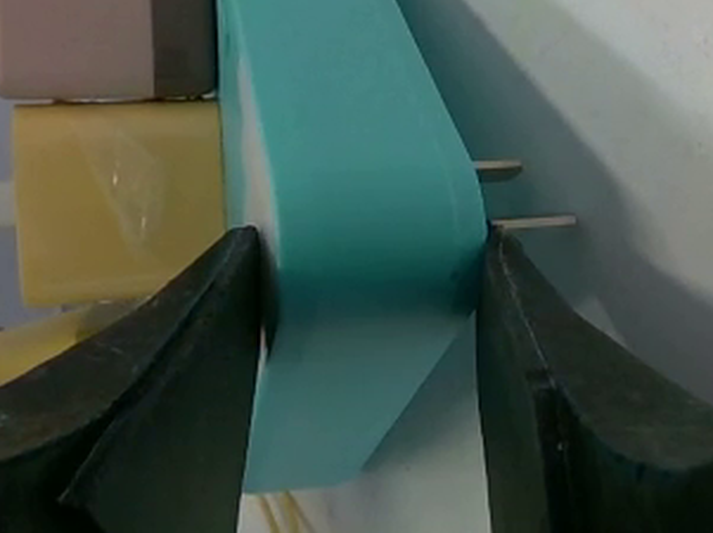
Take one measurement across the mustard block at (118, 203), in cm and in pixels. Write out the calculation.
Physical span ≈ 3.9 cm
Endpoints: (113, 104), (123, 298)
Span in the image = √((123 - 113)² + (298 - 104)²) = 194 px
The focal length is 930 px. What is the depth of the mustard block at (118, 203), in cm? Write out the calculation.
Distance from the camera = focal length · physical span / span in the image = 930 · 3.9 / 194 = 18.7 cm
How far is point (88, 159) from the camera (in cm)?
18.3
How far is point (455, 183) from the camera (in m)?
0.130
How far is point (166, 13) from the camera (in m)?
0.184
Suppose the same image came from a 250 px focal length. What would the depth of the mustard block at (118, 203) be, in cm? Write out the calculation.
Distance from the camera = focal length · physical span / span in the image = 250 · 3.9 / 194 = 5.0 cm
